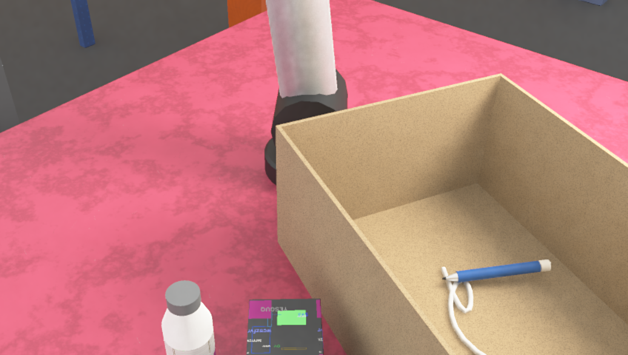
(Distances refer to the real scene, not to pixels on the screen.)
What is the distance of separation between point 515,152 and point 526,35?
2102 millimetres

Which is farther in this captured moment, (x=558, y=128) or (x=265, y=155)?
(x=265, y=155)

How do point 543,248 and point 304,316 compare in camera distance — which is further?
point 543,248

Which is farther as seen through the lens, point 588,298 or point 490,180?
point 490,180

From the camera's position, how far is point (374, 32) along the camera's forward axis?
1.296 metres

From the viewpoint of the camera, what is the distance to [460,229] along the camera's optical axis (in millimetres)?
837

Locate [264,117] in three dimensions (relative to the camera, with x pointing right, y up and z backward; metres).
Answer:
(-0.078, 0.093, -1.041)

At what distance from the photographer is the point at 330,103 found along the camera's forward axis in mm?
820

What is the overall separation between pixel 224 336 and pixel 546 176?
1.357ft

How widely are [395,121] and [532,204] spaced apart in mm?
203

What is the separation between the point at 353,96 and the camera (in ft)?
3.605

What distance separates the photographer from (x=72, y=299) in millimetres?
736

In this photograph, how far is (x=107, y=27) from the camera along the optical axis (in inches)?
107.09

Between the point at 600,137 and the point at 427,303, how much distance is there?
46.3 cm

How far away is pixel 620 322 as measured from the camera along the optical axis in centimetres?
72.3

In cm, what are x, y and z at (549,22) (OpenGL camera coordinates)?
(101.4, 66.7, -285.3)

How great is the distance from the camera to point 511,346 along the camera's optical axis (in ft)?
2.275
